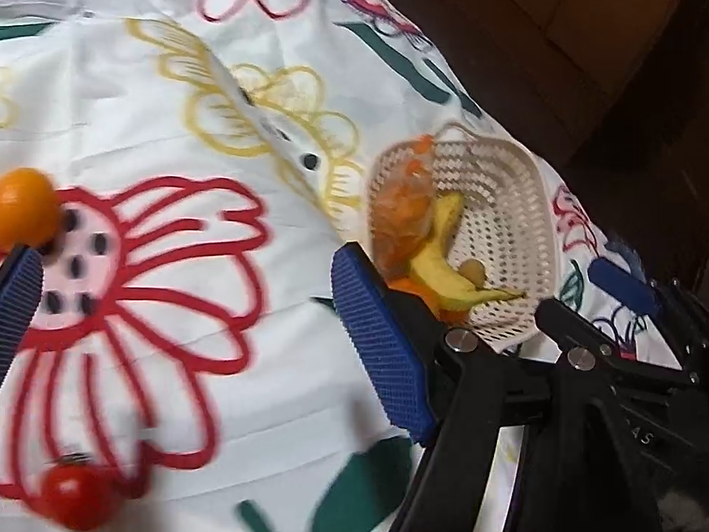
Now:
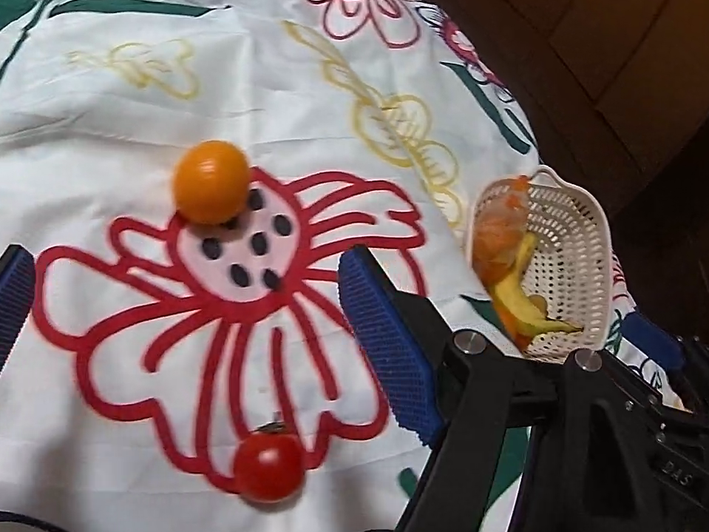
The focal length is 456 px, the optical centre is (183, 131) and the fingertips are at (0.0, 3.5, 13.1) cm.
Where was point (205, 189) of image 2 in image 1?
[10, 220]
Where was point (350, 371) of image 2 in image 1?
[171, 396]
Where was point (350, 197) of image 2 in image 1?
[178, 202]
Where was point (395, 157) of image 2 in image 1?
[239, 148]
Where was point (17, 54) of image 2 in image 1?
out of view
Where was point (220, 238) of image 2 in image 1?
[36, 265]
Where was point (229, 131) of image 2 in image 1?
[50, 152]
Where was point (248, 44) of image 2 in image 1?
[72, 56]
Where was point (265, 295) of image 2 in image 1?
[78, 321]
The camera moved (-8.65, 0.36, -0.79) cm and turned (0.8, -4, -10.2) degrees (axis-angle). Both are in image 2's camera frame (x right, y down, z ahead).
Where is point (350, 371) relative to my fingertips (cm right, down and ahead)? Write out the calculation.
Match in image 1: (171, 396)
Lens distortion: too large to triangulate
Depth by eye ≈ 17.0 cm
Right of the camera ≈ 7.4 cm
Down from the camera ≈ 10.6 cm
From the fingertips = (right, down, depth) − fingertips = (7.4, 10.6, 17.0) − (0.0, 3.5, 13.1) = (7.4, 7.1, 3.9) cm
Would closing now pinch that exact spot? no
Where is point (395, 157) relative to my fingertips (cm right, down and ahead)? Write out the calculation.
Match in image 1: (239, 148)
Lens distortion: too large to triangulate
Depth by eye ≈ 26.6 cm
Right of the camera ≈ 13.4 cm
Down from the camera ≈ 1.7 cm
From the fingertips = (right, down, depth) − fingertips = (13.4, 1.7, 26.6) − (0.0, 3.5, 13.1) = (13.4, -1.8, 13.5) cm
Would closing now pinch that exact spot? no
